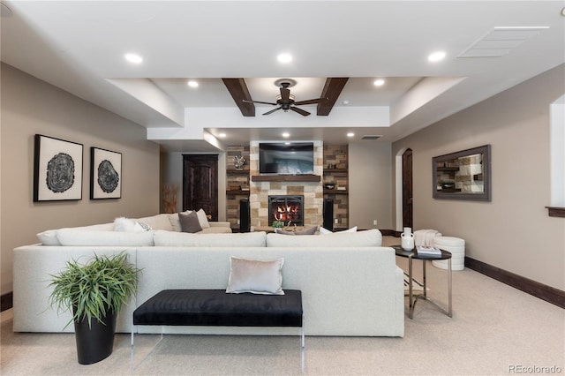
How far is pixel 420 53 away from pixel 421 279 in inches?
111

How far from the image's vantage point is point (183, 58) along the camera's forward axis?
8.93ft

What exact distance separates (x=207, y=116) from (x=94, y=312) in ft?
14.0

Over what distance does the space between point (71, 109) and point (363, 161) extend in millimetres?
6188

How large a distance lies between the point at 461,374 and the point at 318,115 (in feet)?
14.4

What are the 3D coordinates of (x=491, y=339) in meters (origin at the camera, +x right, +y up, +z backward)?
(1.68, -1.21, -2.23)

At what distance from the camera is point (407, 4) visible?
192cm

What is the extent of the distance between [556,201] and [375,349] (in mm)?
2668

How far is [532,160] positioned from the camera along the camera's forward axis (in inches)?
127

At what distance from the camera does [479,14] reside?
6.66 ft

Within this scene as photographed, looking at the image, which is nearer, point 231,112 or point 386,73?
point 386,73

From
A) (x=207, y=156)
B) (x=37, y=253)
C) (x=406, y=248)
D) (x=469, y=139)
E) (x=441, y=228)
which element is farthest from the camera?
(x=207, y=156)

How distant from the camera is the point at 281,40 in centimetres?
238

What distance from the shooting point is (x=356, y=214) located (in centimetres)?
739

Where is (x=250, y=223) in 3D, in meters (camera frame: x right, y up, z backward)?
(-0.82, -0.91, -7.02)

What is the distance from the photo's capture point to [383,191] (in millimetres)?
7379

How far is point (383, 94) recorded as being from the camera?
4645 millimetres

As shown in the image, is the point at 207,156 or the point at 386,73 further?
the point at 207,156

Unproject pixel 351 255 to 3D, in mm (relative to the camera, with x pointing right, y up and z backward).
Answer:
(561, -546, -2244)

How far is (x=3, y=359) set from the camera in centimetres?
196

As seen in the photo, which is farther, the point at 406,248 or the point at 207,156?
the point at 207,156

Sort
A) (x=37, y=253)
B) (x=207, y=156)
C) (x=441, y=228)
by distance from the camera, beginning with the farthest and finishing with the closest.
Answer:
(x=207, y=156) > (x=441, y=228) > (x=37, y=253)

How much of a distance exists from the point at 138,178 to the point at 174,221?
1255 millimetres
